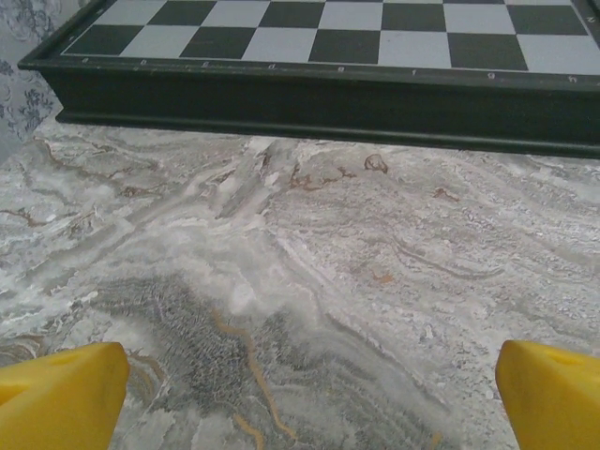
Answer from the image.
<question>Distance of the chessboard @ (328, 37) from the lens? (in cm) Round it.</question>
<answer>Its depth is about 23cm.</answer>
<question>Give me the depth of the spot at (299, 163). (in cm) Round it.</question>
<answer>The depth is 22cm.</answer>
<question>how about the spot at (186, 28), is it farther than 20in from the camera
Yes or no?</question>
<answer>No</answer>
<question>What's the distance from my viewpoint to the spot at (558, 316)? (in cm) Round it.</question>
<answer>16cm from the camera.</answer>
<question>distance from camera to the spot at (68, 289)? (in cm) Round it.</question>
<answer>Close to 18cm.</answer>
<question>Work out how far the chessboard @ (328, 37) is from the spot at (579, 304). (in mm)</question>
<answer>It's about 196mm.</answer>
